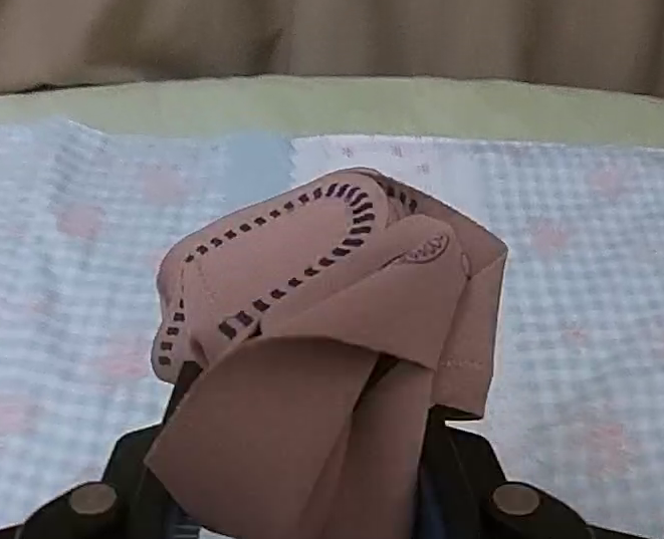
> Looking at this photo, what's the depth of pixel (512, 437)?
372 mm
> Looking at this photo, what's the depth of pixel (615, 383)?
395 mm
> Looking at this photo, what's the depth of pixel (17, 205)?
524 mm
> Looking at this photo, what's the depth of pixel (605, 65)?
706 mm
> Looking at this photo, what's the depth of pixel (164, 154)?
574 mm
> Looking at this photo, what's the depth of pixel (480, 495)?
86 mm
